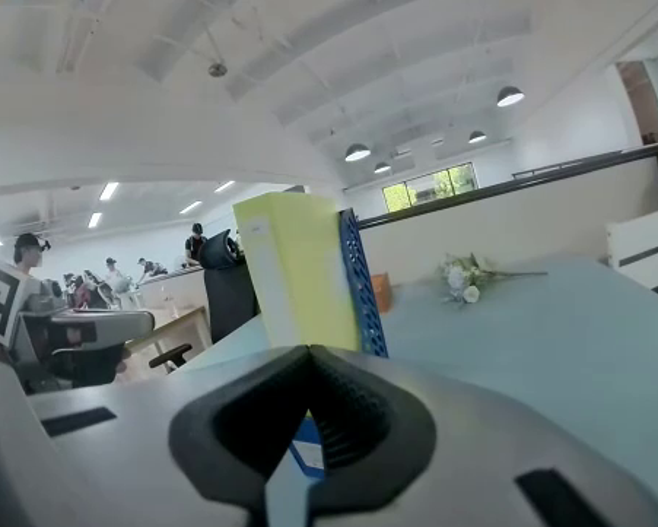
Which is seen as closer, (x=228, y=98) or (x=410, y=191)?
(x=228, y=98)

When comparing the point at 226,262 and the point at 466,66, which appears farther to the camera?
the point at 466,66

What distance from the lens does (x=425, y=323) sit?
518mm

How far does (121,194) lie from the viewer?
3.71m

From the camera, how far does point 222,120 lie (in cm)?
300.1

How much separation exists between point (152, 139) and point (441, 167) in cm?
631.8

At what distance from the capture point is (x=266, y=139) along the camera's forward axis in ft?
12.99

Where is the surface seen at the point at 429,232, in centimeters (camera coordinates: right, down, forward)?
(34.2, -9.9, 71.1)

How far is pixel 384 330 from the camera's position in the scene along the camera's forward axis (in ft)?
1.79

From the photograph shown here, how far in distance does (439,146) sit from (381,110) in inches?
79.95

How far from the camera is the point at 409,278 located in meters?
0.78

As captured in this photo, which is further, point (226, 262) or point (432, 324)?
point (226, 262)

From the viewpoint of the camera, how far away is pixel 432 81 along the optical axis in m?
3.39

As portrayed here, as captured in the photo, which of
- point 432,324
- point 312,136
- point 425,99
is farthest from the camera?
point 312,136

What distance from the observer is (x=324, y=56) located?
2.64 meters

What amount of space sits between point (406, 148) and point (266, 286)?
652.2 cm

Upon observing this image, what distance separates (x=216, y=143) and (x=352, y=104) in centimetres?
293.8

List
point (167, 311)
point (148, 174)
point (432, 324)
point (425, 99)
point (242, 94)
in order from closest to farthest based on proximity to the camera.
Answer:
point (432, 324)
point (167, 311)
point (148, 174)
point (242, 94)
point (425, 99)

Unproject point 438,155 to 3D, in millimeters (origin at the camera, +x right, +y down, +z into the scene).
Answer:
(3004, -2851, 5227)

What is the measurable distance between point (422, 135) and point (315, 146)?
2947 mm

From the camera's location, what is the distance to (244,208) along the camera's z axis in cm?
16.2

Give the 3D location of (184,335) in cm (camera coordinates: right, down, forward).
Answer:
(-103.3, 54.0, 138.4)

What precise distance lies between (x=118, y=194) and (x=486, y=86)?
876.5 cm
